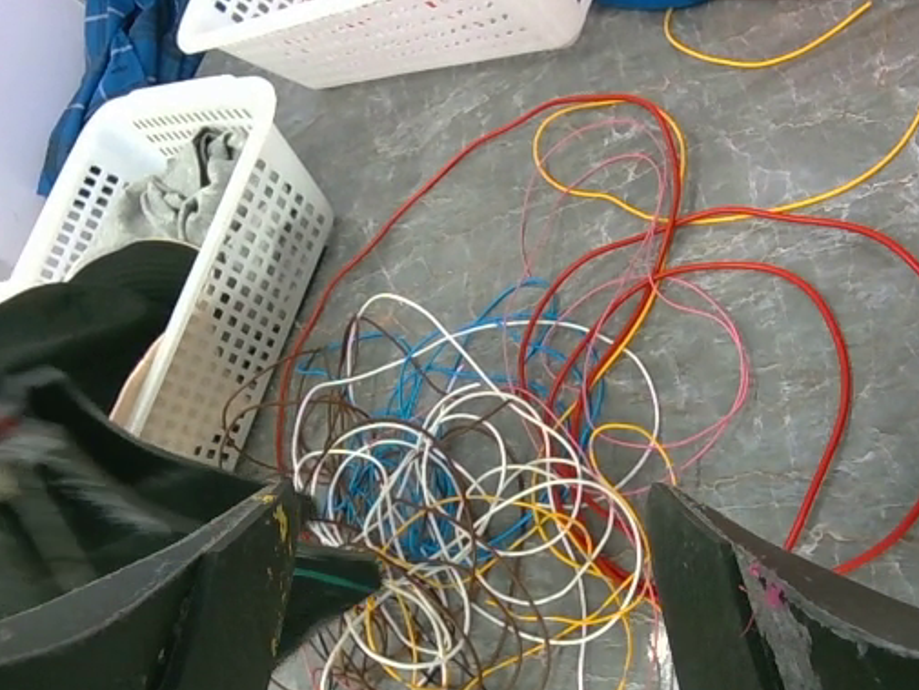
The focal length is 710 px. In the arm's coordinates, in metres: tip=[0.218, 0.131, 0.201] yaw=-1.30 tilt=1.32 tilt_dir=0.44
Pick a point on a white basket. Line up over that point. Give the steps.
White basket: at (424, 17)
Spot straight below the gripper: (727, 599)
Error right in the picture ~ -0.098 m
Error up in the picture ~ 0.321 m
Picture right, in the arm's axes = (cos(yaw), sin(yaw)) = (cos(-1.30), sin(-1.30)) = (0.267, -0.964)
Picture up, in the arm's axes = (-sin(yaw), cos(yaw)) = (0.964, 0.267)
Move = error right * picture right + error up * picture up = -0.098 * (0.267, -0.964) + 0.321 * (0.964, 0.267) = (0.283, 0.180) m
New position = tip + move = (0.218, 0.131) + (0.283, 0.180) = (0.501, 0.311) m
Length of the move = sqrt(0.283**2 + 0.180**2) = 0.335 m
Lined up already (within 0.02 m)? 0.335 >= 0.02, so no
